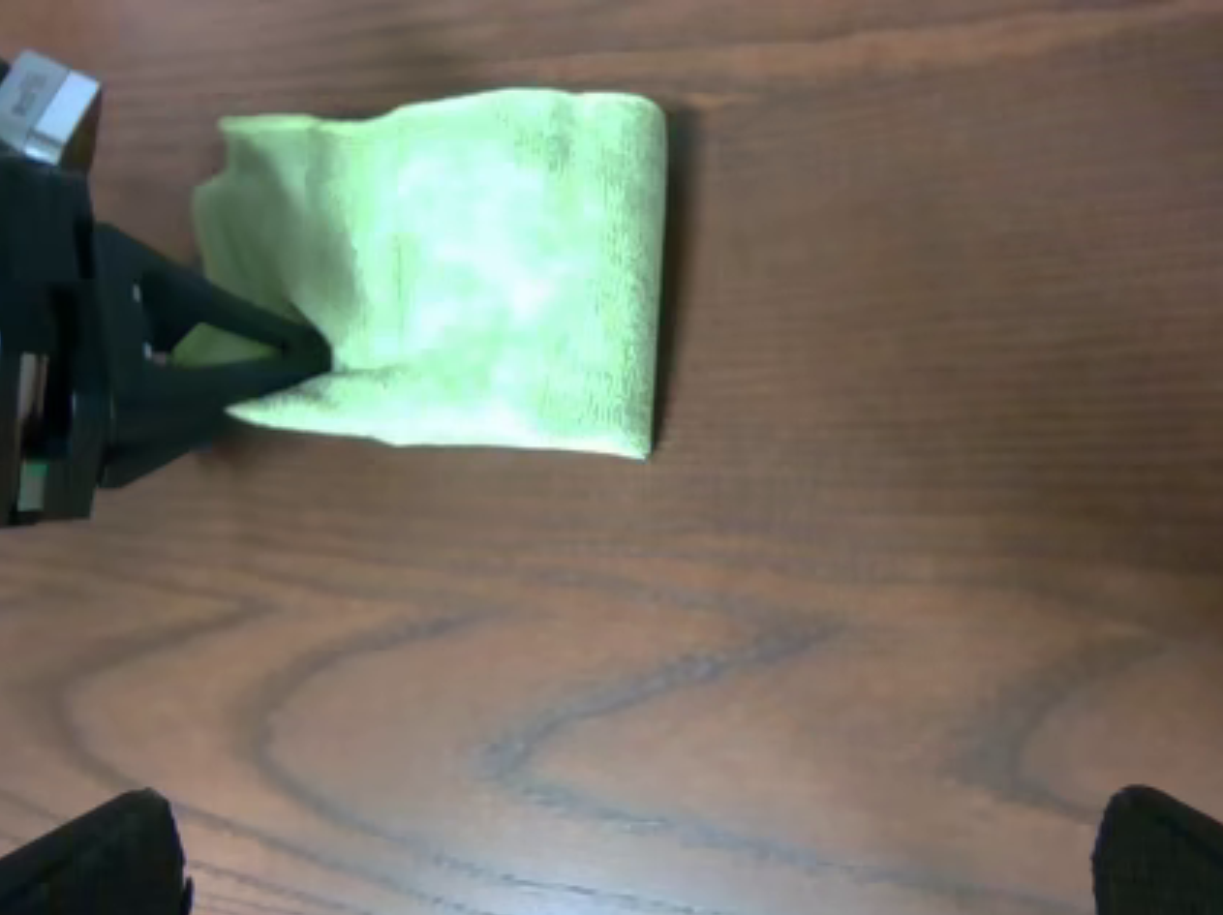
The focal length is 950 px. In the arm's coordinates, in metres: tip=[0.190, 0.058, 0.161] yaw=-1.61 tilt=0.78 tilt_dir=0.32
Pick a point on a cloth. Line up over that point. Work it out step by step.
Cloth: at (440, 228)
Where the gripper would land: (832, 826)
Gap right in the image ≈ -0.116 m
Gap up in the image ≈ 0.189 m
Image right, in the arm's axes = (cos(yaw), sin(yaw)) = (cos(-1.61), sin(-1.61)) = (-0.039, -0.999)
Image up, in the arm's axes = (-sin(yaw), cos(yaw)) = (0.999, -0.039)
Move = gap right × image right + gap up × image up = -0.116 × (-0.039, -0.999) + 0.189 × (0.999, -0.039) = (0.193, 0.109) m
New position = tip + move = (0.190, 0.058) + (0.193, 0.109) = (0.383, 0.167) m
Length of the move = √(0.193² + 0.109²) = 0.222 m
Lined up already (within 0.02 m)? 0.222 ≥ 0.02, so no
